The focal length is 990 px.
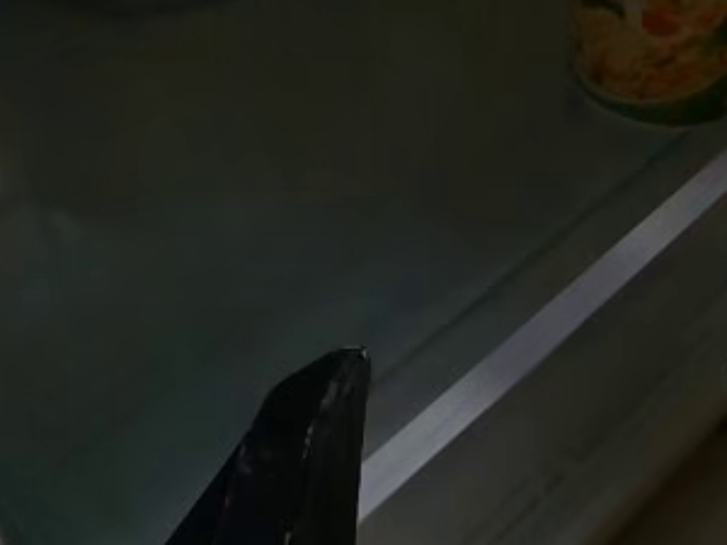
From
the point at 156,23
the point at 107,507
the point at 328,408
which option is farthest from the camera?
the point at 156,23

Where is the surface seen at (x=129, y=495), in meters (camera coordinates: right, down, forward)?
(-0.061, 0.058, 0.269)

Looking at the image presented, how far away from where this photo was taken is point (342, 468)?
97 mm

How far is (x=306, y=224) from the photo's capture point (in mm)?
323

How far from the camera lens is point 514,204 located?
1.056 feet

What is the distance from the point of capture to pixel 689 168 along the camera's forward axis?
319mm

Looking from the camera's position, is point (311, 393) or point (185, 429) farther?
point (185, 429)

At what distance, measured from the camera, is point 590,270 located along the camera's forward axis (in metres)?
0.289

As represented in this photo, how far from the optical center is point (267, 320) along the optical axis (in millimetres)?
304

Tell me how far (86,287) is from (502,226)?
0.129m

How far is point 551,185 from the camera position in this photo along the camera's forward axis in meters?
0.324

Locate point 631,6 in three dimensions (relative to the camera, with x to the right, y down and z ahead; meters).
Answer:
(0.080, -0.080, 0.287)

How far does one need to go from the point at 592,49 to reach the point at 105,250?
0.167m

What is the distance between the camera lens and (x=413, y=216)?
0.323 m

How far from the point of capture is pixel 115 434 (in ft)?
0.921

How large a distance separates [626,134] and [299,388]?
0.259m

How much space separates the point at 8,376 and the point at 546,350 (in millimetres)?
151

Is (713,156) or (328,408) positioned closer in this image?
(328,408)

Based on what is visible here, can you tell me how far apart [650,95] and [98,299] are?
184 millimetres

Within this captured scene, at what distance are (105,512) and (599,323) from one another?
0.149 m

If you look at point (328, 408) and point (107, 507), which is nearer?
point (328, 408)

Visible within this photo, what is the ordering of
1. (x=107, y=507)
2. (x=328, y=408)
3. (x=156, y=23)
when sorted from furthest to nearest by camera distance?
(x=156, y=23), (x=107, y=507), (x=328, y=408)

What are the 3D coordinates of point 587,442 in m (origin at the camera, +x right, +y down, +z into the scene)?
(0.103, 0.078, 0.445)
